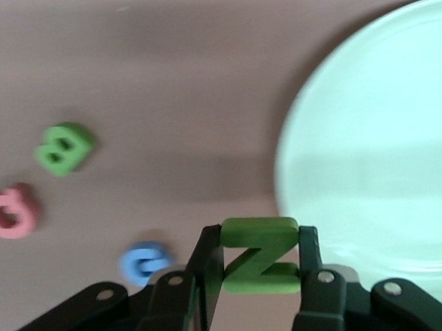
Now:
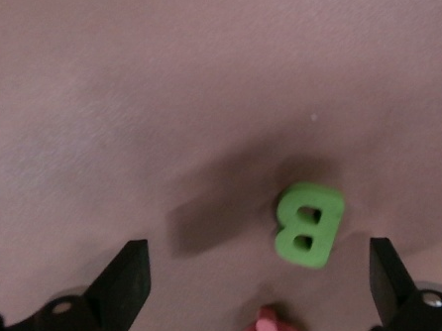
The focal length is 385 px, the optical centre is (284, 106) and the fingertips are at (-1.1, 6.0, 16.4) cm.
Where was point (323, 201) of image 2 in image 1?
[73, 141]
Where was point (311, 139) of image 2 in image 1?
[87, 103]
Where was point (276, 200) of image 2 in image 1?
[50, 126]
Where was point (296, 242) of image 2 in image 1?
[47, 155]
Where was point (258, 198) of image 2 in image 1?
[41, 119]
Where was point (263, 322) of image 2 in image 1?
[12, 191]
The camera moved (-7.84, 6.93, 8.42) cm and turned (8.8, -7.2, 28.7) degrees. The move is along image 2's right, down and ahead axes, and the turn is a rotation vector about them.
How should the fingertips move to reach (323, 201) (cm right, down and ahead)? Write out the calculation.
In image 1: (73, 141)
Lens distortion: small
Corrected for the turn = (73, 141) rotated by (-8.8, 7.2, -28.7) degrees = (178, 282)
Parallax in x = 178 - 323 = -145 px
Pixels from centre = 178 - 284 = -106 px
Depth = (focal length × move right - pixels from centre × move ahead) / parallax = (385 × (-7.84) - (-106) × 8.42) / (-145) = (-3018.4 - (-892.52)) / (-145) = -2125.88 / (-145) = 14.7 cm
Right of the camera = (x - centre x) × depth / focal length = (323 - 284) × 14.7 / 385 = 1.5 cm
Down from the camera = (y - centre y) × depth / focal length = (201 - 106) × 14.7 / 385 = 3.6 cm
From the fingertips = (right, down, depth) - fingertips = (1.5, 3.6, 14.7) - (-1.1, 6.0, 16.4) = (2.6, -2.4, -1.7) cm
If I closed now, would that point be between the fingertips? no
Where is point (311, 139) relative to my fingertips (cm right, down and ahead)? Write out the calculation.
In image 1: (87, 103)
Lens distortion: small
Corrected for the turn = (87, 103) rotated by (-8.8, 7.2, -28.7) degrees = (174, 240)
Parallax in x = 174 - 311 = -137 px
Pixels from centre = 174 - 284 = -110 px
Depth = (focal length × move right - pixels from centre × move ahead) / parallax = (385 × (-7.84) - (-110) × 8.42) / (-137) = (-3018.4 - (-926.2)) / (-137) = -2092.2 / (-137) = 15.3 cm
Right of the camera = (x - centre x) × depth / focal length = (311 - 284) × 15.3 / 385 = 1.1 cm
Down from the camera = (y - centre y) × depth / focal length = (139 - 106) × 15.3 / 385 = 1.3 cm
From the fingertips = (right, down, depth) - fingertips = (1.1, 1.3, 15.3) - (-1.1, 6.0, 16.4) = (2.2, -4.7, -1.1) cm
If I closed now, would that point be between the fingertips? no
